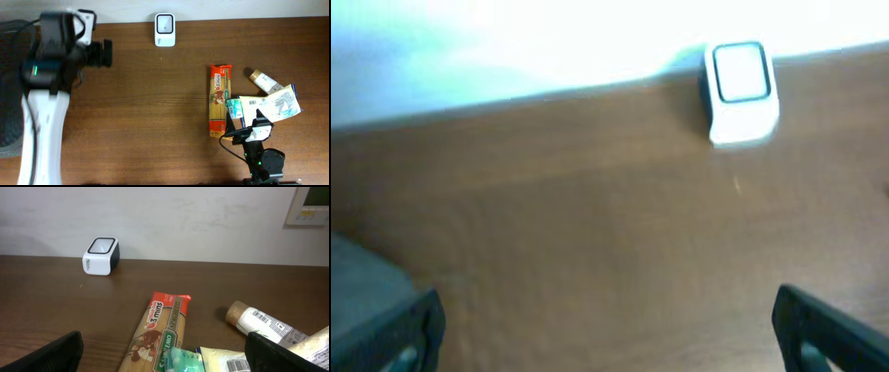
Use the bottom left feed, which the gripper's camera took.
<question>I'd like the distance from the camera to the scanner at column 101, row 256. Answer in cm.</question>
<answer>Around 50.5 centimetres</answer>
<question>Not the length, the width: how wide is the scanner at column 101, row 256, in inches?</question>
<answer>Around 4.6 inches</answer>
